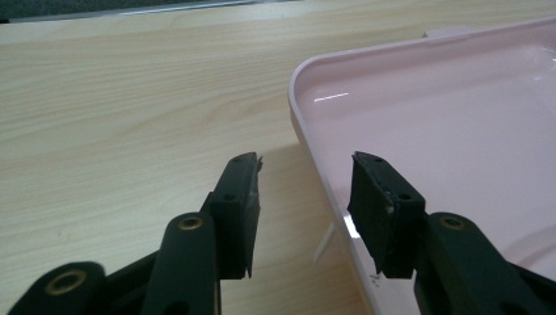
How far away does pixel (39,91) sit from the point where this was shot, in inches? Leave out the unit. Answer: 8.7
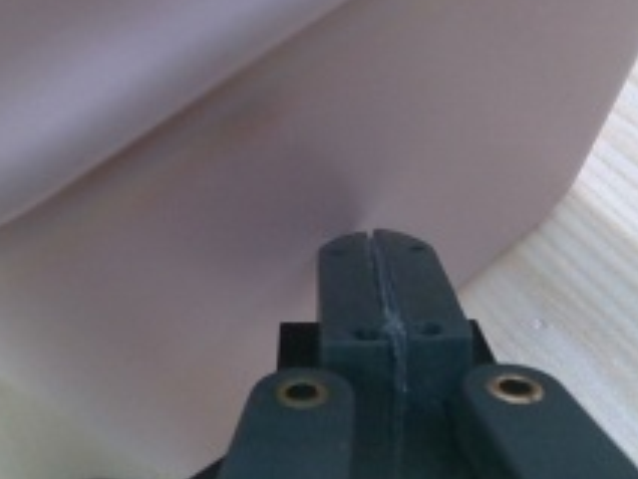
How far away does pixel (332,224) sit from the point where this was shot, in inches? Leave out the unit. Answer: 3.9
